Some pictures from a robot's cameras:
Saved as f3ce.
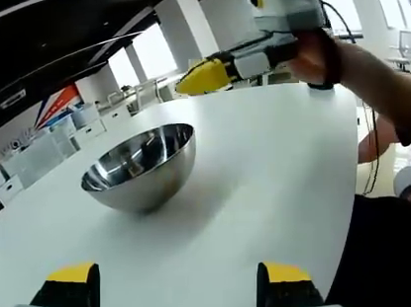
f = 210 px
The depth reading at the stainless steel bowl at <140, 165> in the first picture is 14.7 inches.
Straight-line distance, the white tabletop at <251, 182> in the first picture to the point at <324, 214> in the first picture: 5.0 inches.
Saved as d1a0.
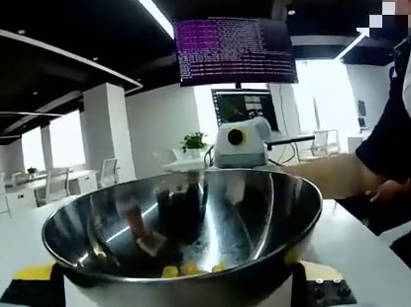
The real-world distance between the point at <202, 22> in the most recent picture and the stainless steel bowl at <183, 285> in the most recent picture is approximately 40.9 inches.
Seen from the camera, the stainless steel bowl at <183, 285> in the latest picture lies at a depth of 2.2 inches.
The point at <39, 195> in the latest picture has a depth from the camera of 71.2 inches.
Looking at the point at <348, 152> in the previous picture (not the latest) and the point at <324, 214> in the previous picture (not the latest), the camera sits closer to the point at <324, 214> in the previous picture (not the latest).
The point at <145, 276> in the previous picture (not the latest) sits 8.2 inches from the camera.
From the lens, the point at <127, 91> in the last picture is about 185.5 inches away.
